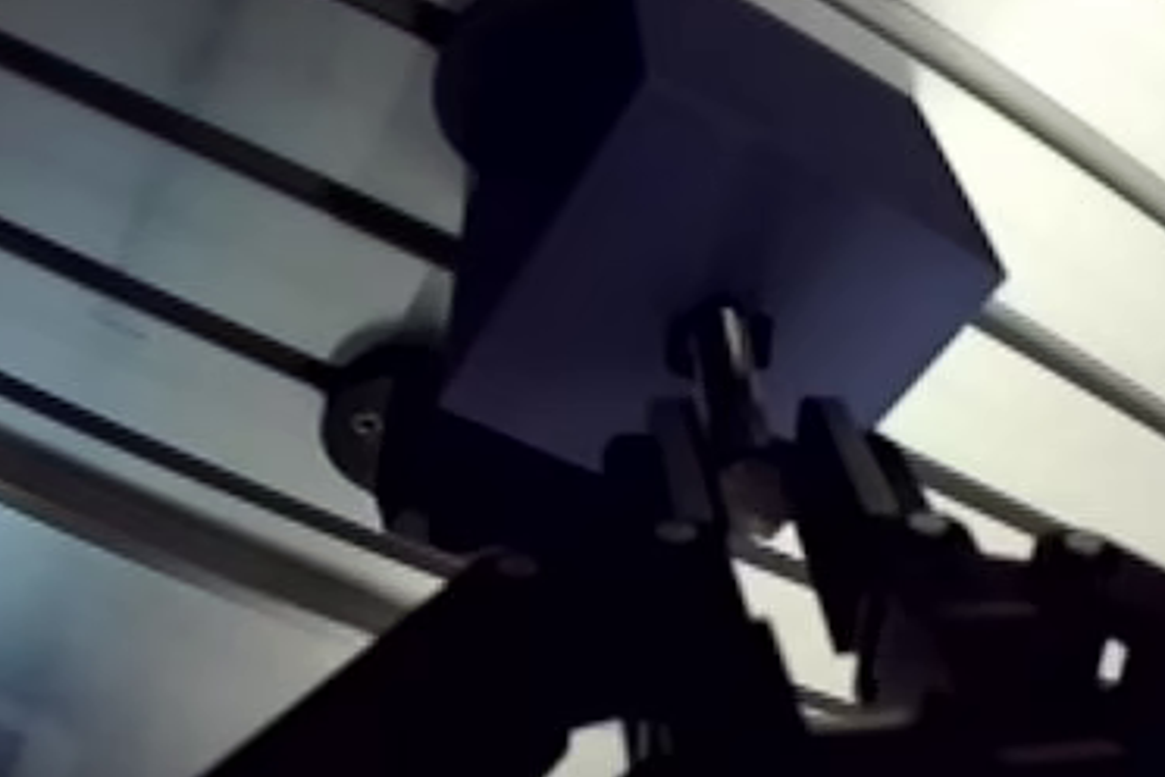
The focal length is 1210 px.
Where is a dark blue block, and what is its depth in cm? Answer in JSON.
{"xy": [706, 167], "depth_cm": 18.8}
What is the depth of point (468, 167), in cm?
25.8
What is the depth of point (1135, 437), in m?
0.311
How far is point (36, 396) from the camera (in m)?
0.320
